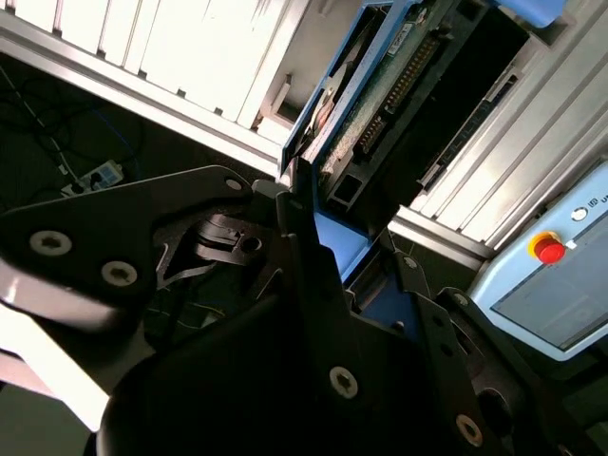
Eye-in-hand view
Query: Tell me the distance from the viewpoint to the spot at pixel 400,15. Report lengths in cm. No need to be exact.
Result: about 13 centimeters
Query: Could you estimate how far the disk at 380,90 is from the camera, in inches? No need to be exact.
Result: about 5 inches
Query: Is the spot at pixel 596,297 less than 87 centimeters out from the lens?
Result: yes
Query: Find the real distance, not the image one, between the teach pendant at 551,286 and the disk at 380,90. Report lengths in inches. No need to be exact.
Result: about 19 inches
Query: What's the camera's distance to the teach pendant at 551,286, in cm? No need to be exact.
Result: about 48 centimeters
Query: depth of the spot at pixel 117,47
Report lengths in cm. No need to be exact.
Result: about 35 centimeters
